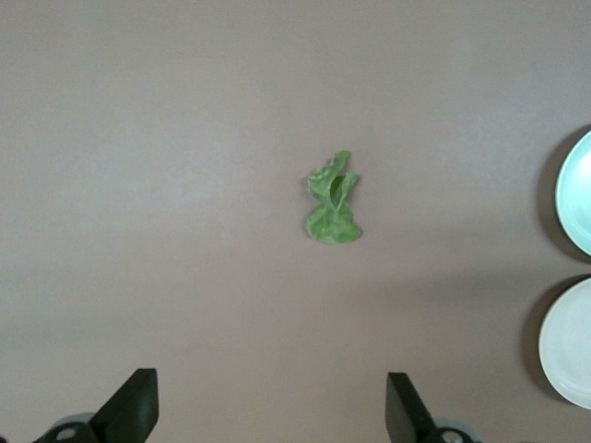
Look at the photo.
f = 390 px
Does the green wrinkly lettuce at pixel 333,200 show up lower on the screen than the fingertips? Nope
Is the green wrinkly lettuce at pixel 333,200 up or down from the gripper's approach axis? Up
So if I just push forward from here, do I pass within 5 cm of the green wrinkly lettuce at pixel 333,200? Nope
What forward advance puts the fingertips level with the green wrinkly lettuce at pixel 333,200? ~36.4 cm
